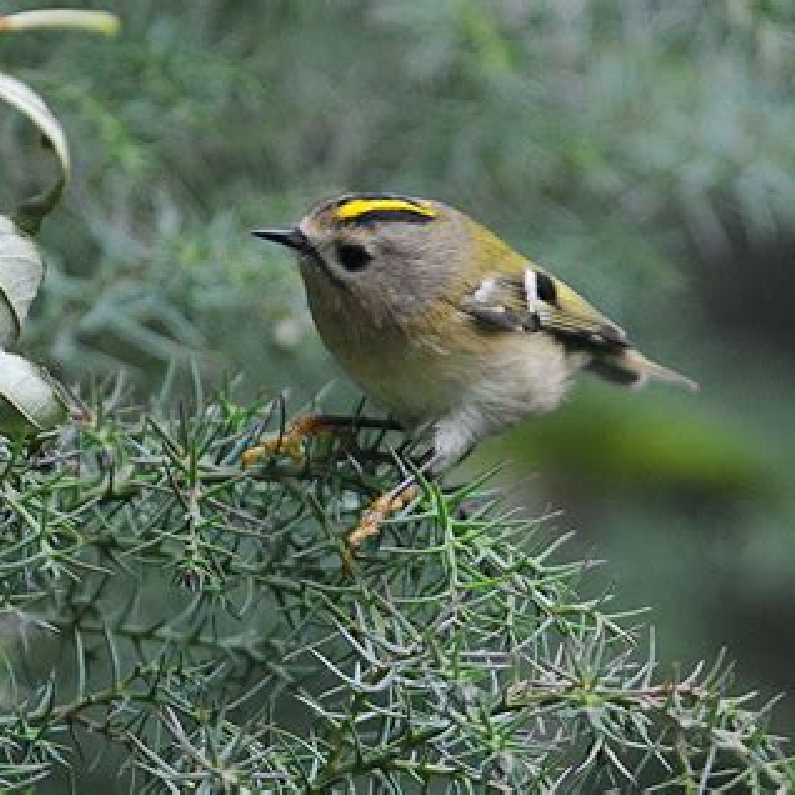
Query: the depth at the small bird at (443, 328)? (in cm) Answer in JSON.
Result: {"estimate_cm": 56.2}
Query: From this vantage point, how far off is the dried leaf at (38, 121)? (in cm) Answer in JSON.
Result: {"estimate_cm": 44.8}
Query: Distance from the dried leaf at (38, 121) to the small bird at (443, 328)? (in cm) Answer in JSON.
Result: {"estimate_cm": 13.8}
